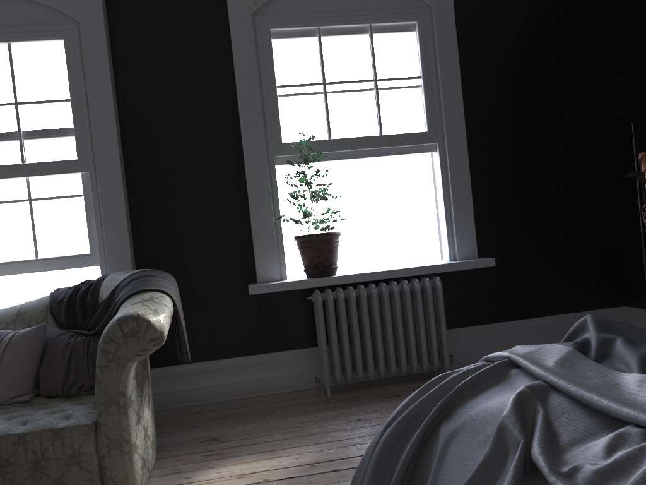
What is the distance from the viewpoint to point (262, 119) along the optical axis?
440 cm

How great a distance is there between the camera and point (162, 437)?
12.3 feet

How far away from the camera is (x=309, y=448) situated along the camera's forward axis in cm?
328

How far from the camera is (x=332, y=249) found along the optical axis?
14.2 ft

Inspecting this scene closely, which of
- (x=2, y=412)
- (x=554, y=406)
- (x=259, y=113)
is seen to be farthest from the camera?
(x=259, y=113)

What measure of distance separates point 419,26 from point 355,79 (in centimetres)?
69

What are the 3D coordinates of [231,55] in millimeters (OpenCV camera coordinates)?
(-733, -1588, 4496)

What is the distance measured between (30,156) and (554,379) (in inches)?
157

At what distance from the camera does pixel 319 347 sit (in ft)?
14.5

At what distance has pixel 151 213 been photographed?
4.42 metres

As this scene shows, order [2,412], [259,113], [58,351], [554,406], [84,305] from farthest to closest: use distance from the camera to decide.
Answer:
[259,113]
[84,305]
[58,351]
[2,412]
[554,406]

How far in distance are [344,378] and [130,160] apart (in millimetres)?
2393

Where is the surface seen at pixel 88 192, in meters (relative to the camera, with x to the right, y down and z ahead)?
(-1.81, -0.47, 4.30)

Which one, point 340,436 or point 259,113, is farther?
point 259,113

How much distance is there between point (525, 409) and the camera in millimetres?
1611

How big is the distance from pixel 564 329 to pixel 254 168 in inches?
119

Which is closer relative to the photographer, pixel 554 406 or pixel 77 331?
pixel 554 406

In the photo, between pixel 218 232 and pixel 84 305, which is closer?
pixel 84 305

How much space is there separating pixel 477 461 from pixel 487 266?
3.06 metres

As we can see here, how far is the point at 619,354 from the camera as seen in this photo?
1.82m

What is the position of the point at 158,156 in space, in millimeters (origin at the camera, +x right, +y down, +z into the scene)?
(-1299, -764, 4422)

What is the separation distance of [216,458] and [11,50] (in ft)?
10.9

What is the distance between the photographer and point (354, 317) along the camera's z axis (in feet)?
14.0
